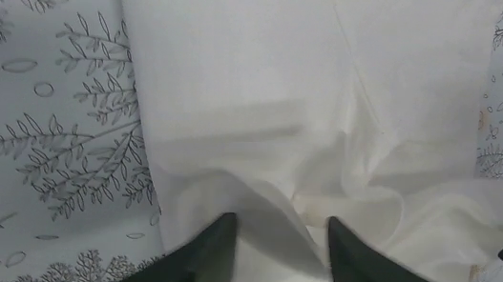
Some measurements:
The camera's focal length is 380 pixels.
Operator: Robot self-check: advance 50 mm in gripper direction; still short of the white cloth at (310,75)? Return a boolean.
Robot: True
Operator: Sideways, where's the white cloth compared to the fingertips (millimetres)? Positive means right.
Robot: 15
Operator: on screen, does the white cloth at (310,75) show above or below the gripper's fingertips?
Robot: Above
